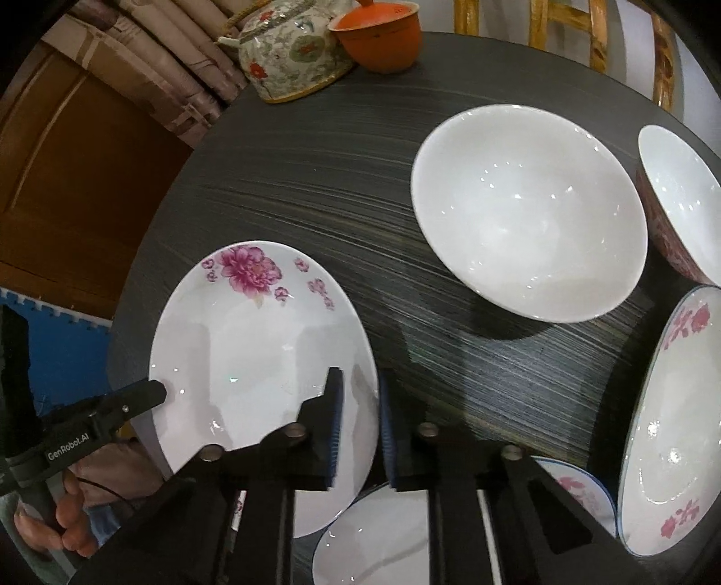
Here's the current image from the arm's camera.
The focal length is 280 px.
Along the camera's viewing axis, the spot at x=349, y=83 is 22 cm out.
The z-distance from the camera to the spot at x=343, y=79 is 23 cm.
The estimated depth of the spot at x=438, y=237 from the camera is 10 cm.
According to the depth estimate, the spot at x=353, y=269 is 17 cm from the camera.
